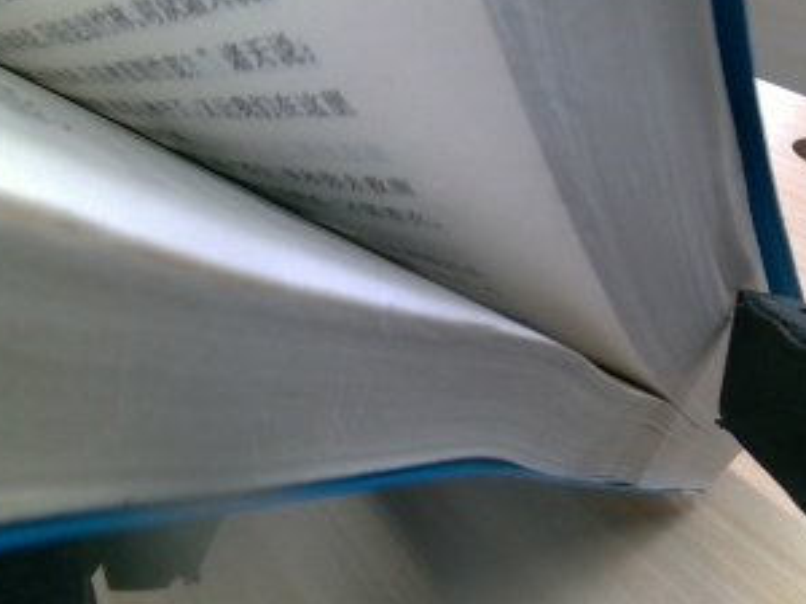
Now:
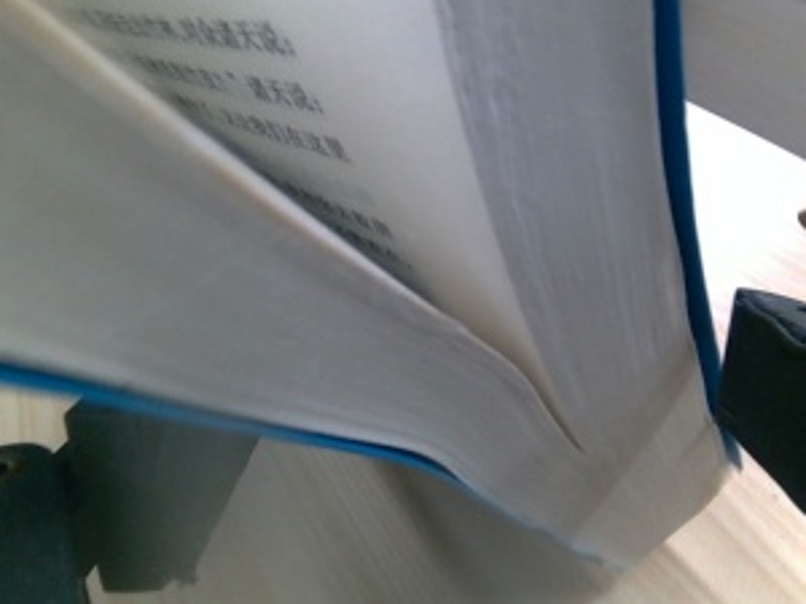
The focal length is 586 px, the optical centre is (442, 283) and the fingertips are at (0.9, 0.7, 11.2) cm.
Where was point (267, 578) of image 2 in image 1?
[284, 570]
